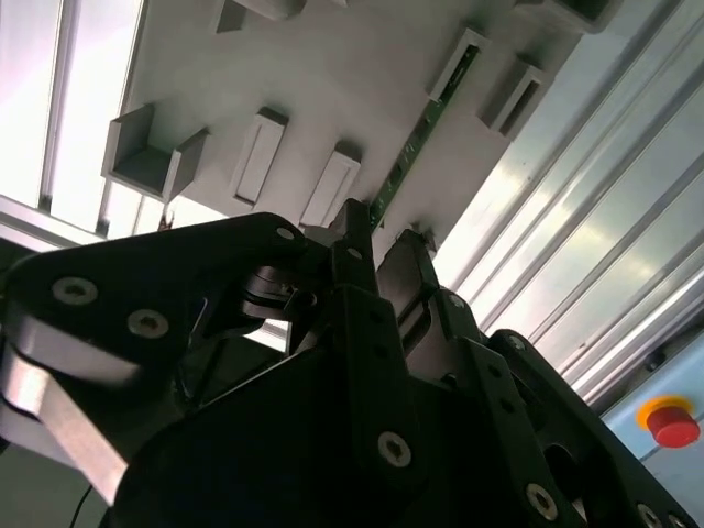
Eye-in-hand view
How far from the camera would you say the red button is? 0.296 metres
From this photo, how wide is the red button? 0.026 metres
